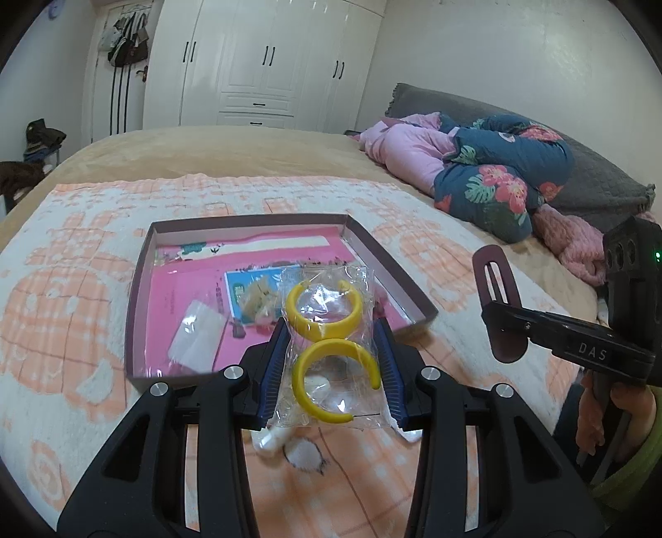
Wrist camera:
From this vantage point, how far off is pixel (226, 137)? (Unit: centimeters)
100.1 cm
how much behind pixel (178, 349) is pixel (355, 72)
(Unit: centimeters)
213.2 cm
Measure the straight-line distance from pixel (178, 349) to the shallow cardboard box seen at (137, 290). (Unit: centimeters)
8.2 cm
quick check: pixel (327, 294) or pixel (193, 313) closer to cam?
Pixel (327, 294)
Next: depth of pixel (187, 145) minus depth of the shallow cardboard box seen at (137, 290). (Unit: centimeters)
61.7 cm
What's the range from the camera to pixel (212, 86)? (Unit: centimeters)
180.8 cm
